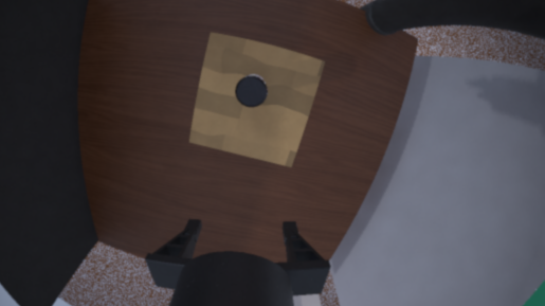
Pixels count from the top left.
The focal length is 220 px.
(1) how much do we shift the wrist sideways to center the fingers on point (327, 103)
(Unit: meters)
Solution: Right: 0.171 m
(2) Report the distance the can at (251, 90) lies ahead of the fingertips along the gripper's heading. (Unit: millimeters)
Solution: 232 mm
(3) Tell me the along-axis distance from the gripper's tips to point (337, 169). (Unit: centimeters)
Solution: 37.4 cm
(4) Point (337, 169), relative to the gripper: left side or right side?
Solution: Right
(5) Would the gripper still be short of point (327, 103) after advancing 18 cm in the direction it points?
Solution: Yes
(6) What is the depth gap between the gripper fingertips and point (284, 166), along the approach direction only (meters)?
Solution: 0.375 m
